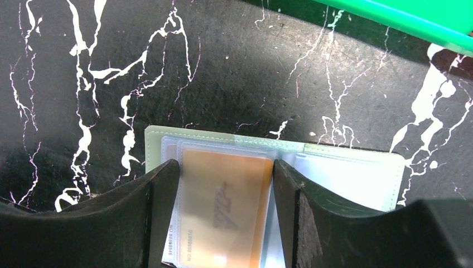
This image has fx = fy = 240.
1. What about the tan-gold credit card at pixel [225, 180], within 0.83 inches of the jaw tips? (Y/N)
Y
